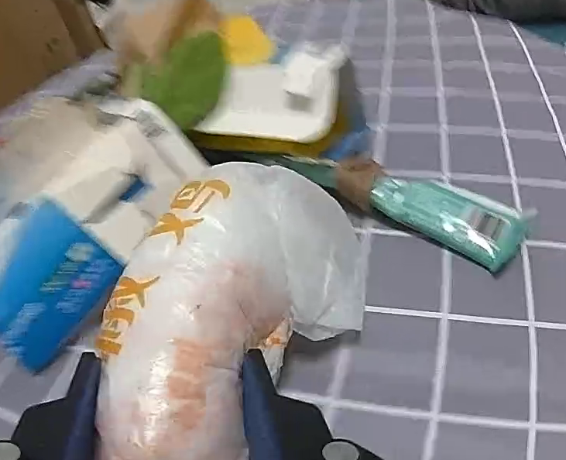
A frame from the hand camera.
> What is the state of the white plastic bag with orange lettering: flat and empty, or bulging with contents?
Bulging with contents
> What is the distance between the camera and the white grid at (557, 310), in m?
Approximately 0.162m.
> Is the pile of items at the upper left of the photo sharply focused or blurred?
Noticeably blurred
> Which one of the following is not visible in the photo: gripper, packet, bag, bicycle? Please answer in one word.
Bicycle
